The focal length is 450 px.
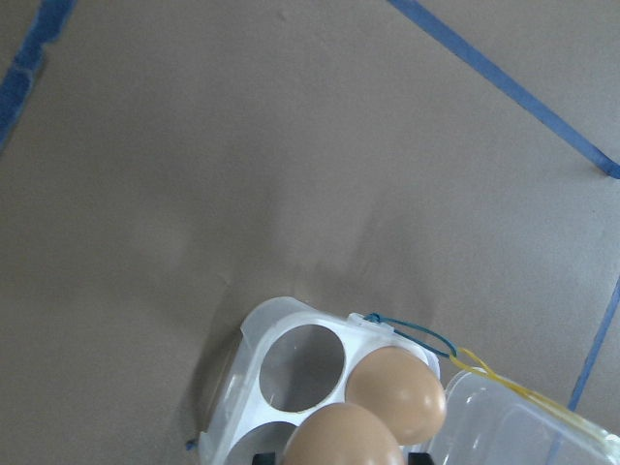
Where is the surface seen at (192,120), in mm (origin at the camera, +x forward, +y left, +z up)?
(200, 52, 51)

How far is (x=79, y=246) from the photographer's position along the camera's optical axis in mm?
189

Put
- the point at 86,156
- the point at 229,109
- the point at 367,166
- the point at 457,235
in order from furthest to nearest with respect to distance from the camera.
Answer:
1. the point at 457,235
2. the point at 367,166
3. the point at 229,109
4. the point at 86,156

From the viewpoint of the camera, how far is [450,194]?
264mm

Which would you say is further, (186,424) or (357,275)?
(357,275)

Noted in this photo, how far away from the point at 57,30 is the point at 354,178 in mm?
145

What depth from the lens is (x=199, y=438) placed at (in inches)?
8.76

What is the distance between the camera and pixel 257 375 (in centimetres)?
19.8

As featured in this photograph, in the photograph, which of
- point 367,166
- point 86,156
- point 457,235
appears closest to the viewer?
point 86,156

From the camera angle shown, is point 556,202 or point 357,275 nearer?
point 357,275

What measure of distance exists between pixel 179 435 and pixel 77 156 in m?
0.138

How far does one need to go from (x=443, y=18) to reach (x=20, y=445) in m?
0.290

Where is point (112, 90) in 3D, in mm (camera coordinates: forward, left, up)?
(186, 81, 60)

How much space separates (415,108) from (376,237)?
0.074m

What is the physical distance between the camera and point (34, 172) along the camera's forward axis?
0.586ft

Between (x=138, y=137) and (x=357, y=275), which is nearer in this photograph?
(x=138, y=137)

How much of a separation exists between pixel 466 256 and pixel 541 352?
0.104 m

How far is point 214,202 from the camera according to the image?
0.209m

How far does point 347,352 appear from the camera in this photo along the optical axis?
0.215 m

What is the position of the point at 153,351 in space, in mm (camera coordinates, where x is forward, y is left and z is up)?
(207, 72, -53)

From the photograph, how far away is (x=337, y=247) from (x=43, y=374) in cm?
14.6

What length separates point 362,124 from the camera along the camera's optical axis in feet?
0.768

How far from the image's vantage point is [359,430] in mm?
153
